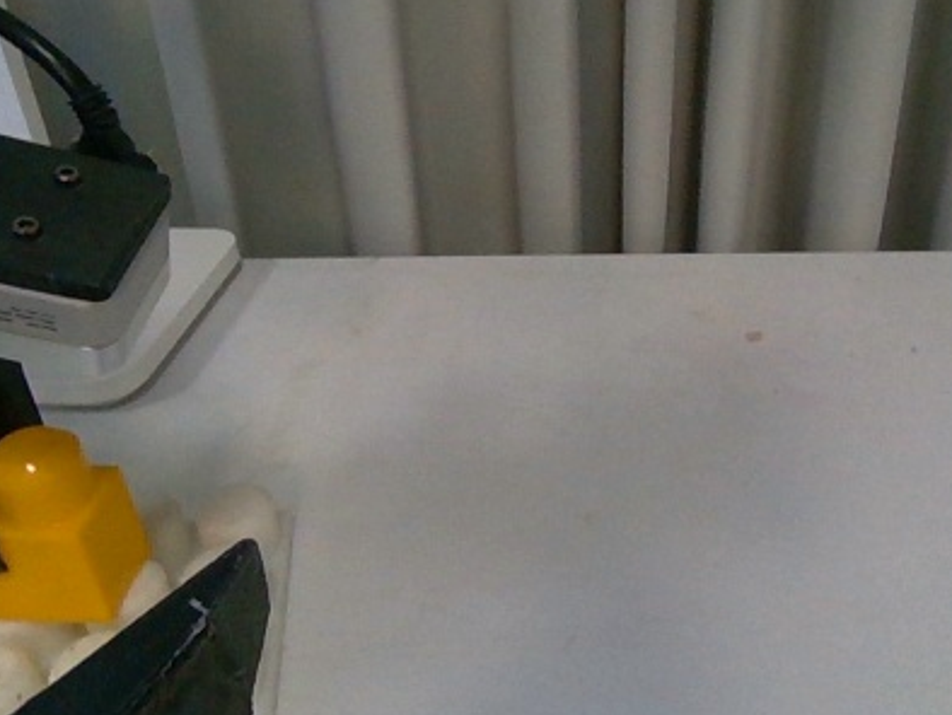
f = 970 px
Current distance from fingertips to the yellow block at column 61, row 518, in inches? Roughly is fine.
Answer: 8 in
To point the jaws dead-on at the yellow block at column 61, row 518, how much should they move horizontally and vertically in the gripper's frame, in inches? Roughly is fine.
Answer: left: 6 in / down: 4 in
